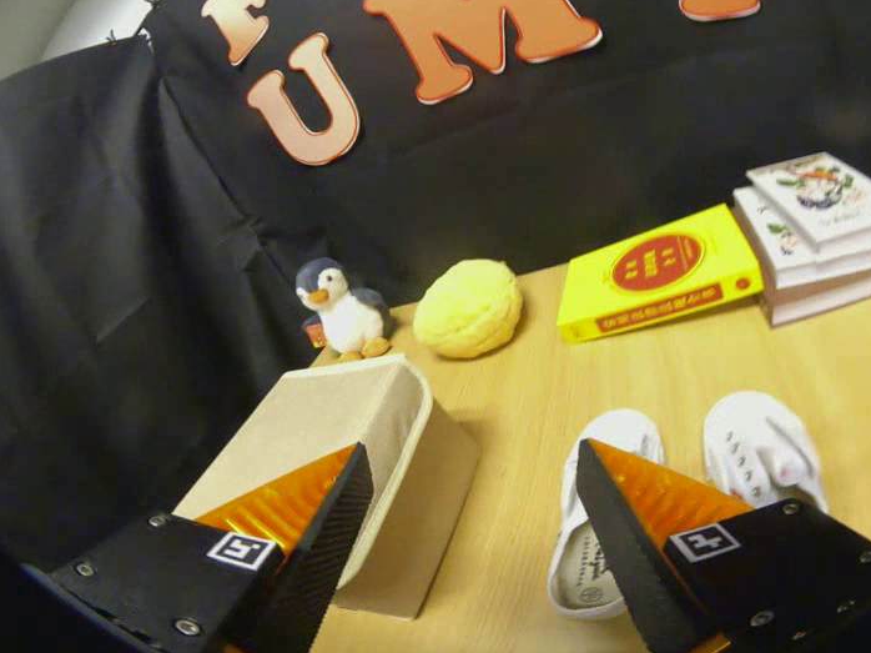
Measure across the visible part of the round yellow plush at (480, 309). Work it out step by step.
Real span ≈ 14.5 cm
Opposite edges: (417, 309), (520, 309)
Span in the image = 520 - 417 = 103 px
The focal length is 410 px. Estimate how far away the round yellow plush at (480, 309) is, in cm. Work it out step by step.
Distance from the camera = focal length · real span / span in the image = 410 · 14.5 / 103 = 57.7 cm
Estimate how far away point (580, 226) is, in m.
0.750
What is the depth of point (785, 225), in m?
0.412
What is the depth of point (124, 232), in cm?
78.7
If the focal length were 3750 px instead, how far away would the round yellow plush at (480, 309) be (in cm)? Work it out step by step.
Distance from the camera = focal length · real span / span in the image = 3750 · 14.5 / 103 = 527.9 cm
